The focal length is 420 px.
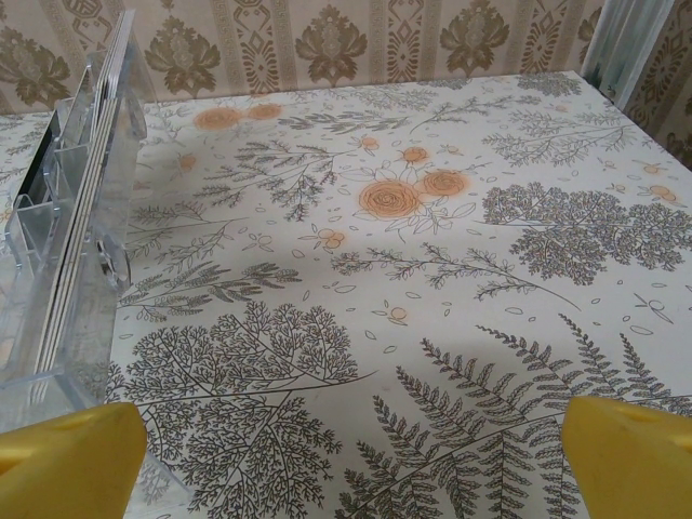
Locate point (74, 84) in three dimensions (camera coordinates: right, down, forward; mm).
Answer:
(-260, -165, 395)

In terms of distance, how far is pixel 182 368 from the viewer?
19.7 centimetres

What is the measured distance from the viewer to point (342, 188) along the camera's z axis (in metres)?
0.29

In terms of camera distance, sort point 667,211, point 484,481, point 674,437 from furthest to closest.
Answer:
point 667,211 > point 484,481 > point 674,437

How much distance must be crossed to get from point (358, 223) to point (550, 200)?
0.417 feet

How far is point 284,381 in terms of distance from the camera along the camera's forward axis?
0.19 m

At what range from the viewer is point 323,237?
0.839ft

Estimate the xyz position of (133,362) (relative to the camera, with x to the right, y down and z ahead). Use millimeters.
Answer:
(-103, 49, 199)

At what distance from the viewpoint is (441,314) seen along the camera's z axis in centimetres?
21.4

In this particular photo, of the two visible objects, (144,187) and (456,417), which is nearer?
(456,417)

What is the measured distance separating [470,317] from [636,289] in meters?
0.09

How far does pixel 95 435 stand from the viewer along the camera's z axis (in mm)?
78

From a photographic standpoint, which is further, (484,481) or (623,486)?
(484,481)

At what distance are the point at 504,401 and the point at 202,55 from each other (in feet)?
1.27

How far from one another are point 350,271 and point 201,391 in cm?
9.7

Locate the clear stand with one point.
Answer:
[69, 169]

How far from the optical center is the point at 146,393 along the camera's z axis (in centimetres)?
18.9

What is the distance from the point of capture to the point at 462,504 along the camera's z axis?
0.506 feet
